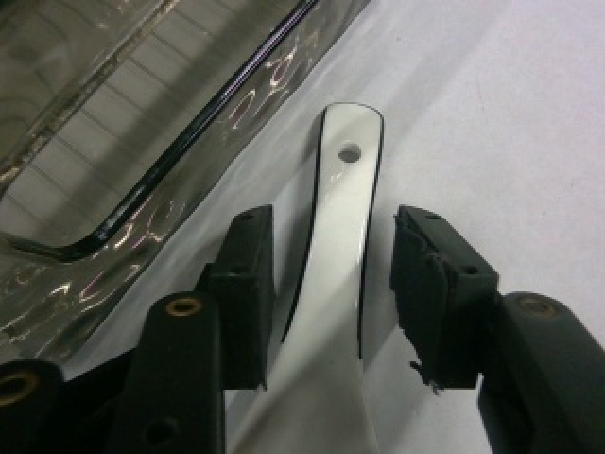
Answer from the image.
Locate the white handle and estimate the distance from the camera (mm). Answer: 337,246, 98 mm
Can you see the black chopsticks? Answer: no
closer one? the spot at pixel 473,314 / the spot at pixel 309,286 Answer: That's the spot at pixel 473,314.
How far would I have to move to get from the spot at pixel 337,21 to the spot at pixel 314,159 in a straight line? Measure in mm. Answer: About 38 mm.
